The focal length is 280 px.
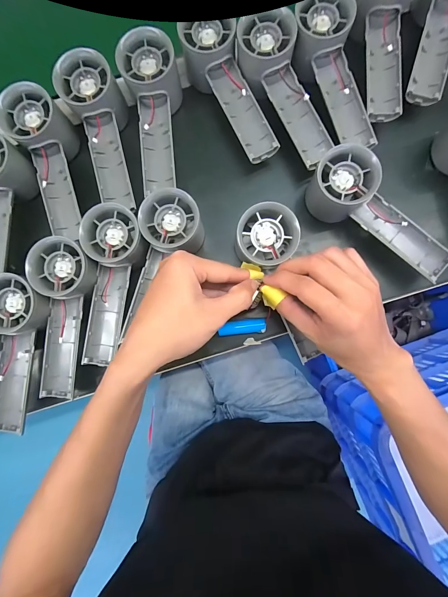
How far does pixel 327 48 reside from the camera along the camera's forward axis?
0.284 meters

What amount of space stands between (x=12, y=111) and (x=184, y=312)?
280mm

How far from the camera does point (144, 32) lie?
27.2 cm

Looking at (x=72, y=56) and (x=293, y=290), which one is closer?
(x=293, y=290)

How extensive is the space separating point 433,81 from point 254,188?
8.04 inches

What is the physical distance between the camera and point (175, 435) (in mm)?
441

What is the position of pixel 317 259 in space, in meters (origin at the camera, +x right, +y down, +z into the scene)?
(0.076, -0.032, 0.231)

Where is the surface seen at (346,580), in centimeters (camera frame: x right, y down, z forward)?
(10.9, 25.2, 25.2)

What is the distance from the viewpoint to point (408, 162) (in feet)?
1.076

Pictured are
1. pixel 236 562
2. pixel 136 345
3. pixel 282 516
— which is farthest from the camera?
pixel 282 516

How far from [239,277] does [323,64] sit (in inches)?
9.54

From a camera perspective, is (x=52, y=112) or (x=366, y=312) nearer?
(x=366, y=312)

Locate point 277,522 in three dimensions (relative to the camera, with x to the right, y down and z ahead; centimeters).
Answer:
(5.8, 24.1, 30.4)

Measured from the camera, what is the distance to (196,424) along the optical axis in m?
0.457

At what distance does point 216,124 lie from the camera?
32.7cm

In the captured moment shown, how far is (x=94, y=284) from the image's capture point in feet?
0.954

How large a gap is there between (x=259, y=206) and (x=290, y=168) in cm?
9.7

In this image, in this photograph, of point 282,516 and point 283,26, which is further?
point 282,516

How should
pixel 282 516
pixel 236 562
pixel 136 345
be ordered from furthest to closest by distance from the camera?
pixel 282 516 → pixel 236 562 → pixel 136 345

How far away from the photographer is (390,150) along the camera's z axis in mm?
337

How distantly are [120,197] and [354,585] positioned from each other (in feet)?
1.416

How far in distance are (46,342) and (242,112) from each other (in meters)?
0.317

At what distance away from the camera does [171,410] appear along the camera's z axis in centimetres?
45.1
